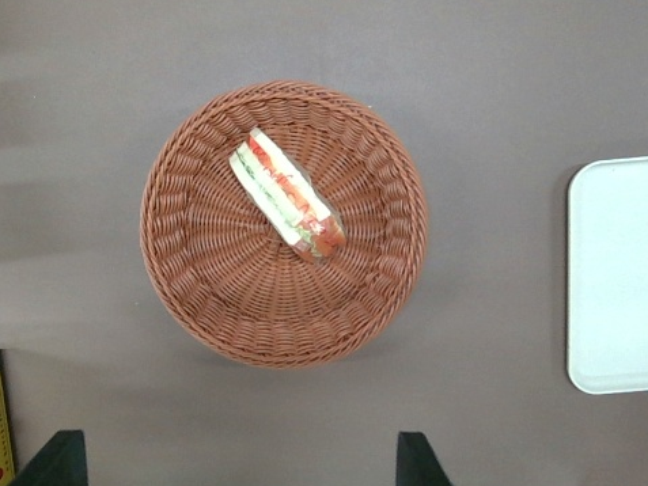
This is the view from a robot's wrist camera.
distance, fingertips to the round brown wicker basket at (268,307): 43.1 cm
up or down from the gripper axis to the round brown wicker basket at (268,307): down
